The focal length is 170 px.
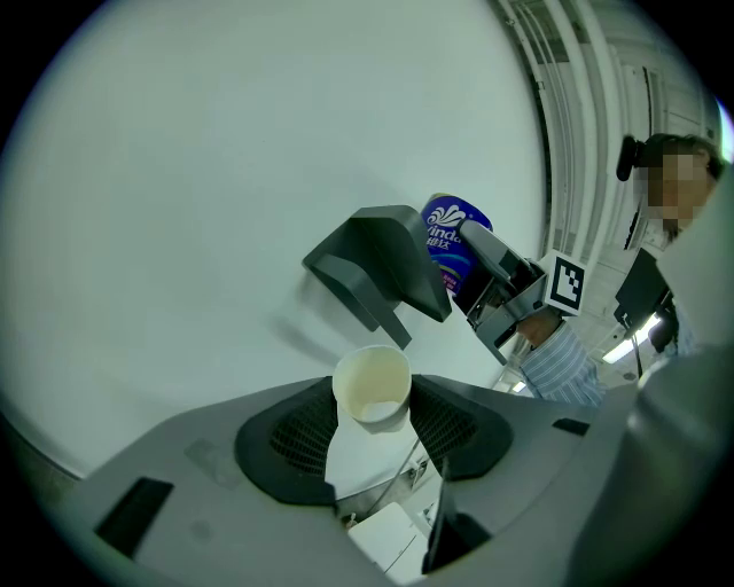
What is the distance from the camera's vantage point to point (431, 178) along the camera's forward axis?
244mm

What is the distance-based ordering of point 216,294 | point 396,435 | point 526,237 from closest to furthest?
point 216,294 < point 396,435 < point 526,237

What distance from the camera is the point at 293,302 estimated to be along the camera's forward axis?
0.649ft

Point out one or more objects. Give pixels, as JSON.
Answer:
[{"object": "tube", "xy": [372, 386]}]

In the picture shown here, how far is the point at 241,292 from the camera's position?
6.34 inches

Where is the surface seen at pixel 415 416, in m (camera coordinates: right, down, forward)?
(0.026, 0.069, 0.082)

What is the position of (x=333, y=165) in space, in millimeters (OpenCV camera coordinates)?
(-40, -142, 165)

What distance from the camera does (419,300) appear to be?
25.4 centimetres

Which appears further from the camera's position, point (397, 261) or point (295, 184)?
point (397, 261)

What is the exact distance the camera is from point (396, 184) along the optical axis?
0.704 ft

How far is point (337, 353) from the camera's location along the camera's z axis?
0.265 m

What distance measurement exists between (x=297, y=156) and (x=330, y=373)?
0.998 feet

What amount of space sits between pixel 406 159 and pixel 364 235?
131mm

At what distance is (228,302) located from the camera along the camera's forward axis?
0.156 m

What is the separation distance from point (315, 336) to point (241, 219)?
0.556ft

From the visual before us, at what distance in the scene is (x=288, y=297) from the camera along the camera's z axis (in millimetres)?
192

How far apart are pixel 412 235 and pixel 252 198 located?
155 mm

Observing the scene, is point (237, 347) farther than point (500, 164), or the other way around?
point (500, 164)
